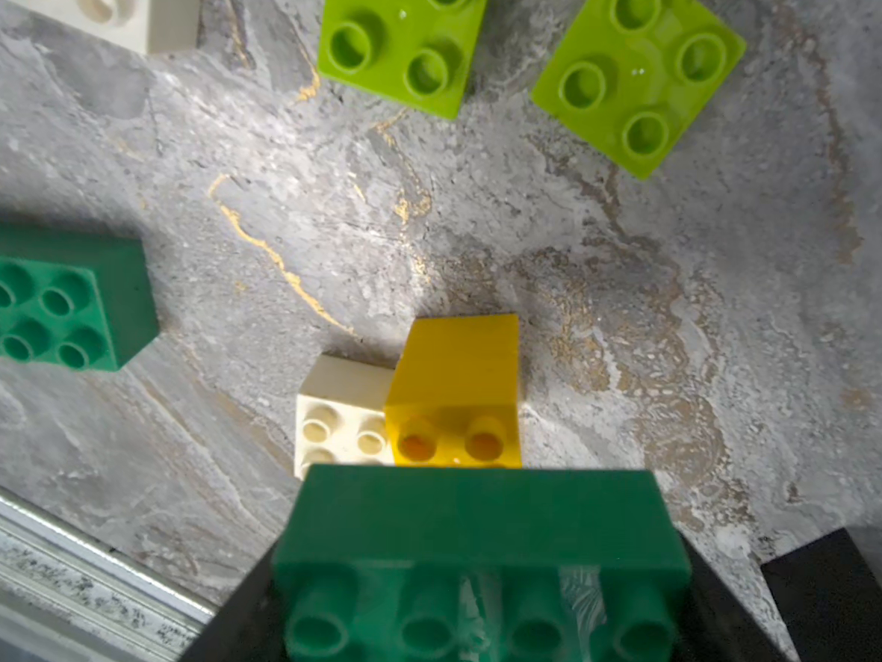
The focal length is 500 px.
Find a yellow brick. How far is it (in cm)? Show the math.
Pixel: (453, 393)
Edges: (389, 392), (518, 390)
Span in pixels = √((518 - 389)² + (392 - 390)²) = 129 px
Actual span ≈ 3.1 cm
Distance = focal length · actual span / span in pixels = 500 · 3.1 / 129 = 12.0 cm
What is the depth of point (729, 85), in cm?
12.2
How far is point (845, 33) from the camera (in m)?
0.116
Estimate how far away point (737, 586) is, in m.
0.192
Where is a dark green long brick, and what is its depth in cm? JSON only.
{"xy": [30, 294], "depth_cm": 13.8}
